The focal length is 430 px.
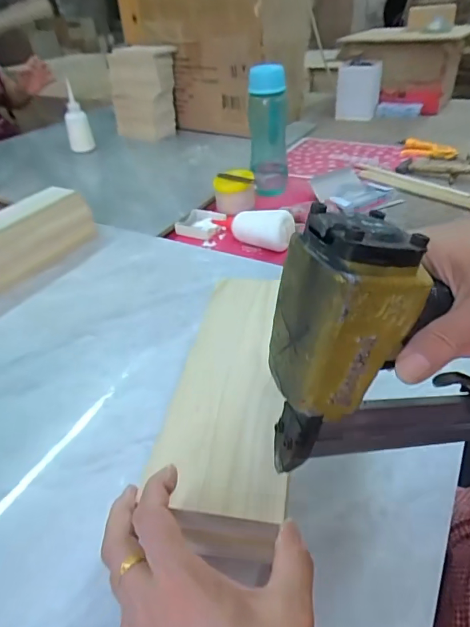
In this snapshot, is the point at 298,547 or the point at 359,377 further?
the point at 298,547

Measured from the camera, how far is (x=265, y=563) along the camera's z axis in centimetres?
30.7

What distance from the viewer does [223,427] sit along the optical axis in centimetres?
34.5

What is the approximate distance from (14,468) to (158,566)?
0.224 m

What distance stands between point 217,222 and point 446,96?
3.155 ft

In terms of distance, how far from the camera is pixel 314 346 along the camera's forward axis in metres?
0.209

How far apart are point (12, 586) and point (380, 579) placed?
26.2 centimetres

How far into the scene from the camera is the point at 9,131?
4.694 ft

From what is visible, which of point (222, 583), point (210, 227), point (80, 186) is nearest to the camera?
point (222, 583)

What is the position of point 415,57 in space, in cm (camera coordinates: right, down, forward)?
(52.1, -73.7, 123.2)

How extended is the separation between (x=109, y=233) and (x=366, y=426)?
601 millimetres

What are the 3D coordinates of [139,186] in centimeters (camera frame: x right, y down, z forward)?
(-21.3, -28.4, 95.9)

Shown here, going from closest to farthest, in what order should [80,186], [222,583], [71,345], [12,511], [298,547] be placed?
[222,583] → [298,547] → [12,511] → [71,345] → [80,186]

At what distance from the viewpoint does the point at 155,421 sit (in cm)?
41.3

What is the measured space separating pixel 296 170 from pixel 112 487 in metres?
0.837

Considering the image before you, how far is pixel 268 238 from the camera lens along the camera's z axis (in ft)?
2.309

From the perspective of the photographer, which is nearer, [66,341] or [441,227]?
[441,227]

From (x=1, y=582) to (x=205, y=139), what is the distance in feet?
3.694

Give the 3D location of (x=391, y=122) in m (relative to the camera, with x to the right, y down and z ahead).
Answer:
(0.480, -0.588, 1.314)

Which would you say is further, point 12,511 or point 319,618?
point 12,511

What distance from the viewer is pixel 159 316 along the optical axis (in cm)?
55.4

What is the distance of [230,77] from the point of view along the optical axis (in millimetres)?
1139

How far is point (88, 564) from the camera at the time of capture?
1.047ft
